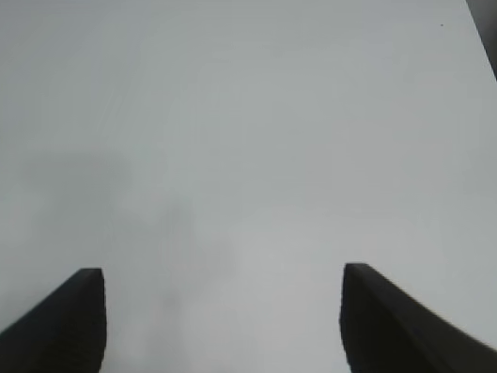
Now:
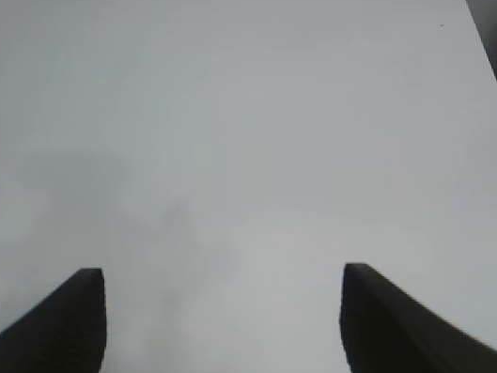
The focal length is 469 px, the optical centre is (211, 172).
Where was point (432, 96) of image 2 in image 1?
[432, 96]
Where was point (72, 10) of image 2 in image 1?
[72, 10]
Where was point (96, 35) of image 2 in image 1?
[96, 35]
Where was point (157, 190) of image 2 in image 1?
[156, 190]
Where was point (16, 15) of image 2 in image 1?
[16, 15]
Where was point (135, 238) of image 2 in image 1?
[135, 238]
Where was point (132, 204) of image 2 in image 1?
[131, 204]
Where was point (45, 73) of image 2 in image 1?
[45, 73]
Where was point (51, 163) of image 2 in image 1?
[50, 162]
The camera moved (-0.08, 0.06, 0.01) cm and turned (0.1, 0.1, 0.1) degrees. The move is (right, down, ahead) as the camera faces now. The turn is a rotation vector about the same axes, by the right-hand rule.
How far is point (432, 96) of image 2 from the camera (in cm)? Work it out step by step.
Match in image 1: (432, 96)
Lens distortion: small
Without the rotation = (432, 96) rotated by (-0.1, -0.1, -0.1) degrees = (431, 97)
Parallax in x = 431 - 432 = -1 px, too small to triangulate
Estimated depth ≈ 47.5 cm
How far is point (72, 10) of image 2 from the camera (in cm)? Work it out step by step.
Match in image 1: (72, 10)
Lens distortion: small
Without the rotation = (72, 10) rotated by (-0.1, -0.1, -0.1) degrees = (71, 11)
Parallax in x = 71 - 72 = -1 px, too small to triangulate
Estimated depth ≈ 57.6 cm
